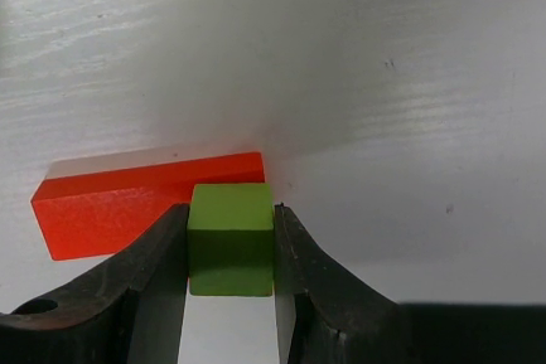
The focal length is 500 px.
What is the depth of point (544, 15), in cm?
15.0
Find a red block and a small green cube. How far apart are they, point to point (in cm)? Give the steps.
Red block: pixel (92, 214), depth: about 15.9 cm
Small green cube: pixel (230, 228), depth: about 13.5 cm
Offset in the image plane: about 4.5 cm
Depth offset = 15.9 - 13.5 = 2.4 cm
Straight-line distance = sqrt(offset in the image plane^2 + depth offset^2) = sqrt(4.5^2 + 2.4^2) = 5.1 cm
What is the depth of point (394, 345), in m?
0.040
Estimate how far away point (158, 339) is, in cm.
10.2
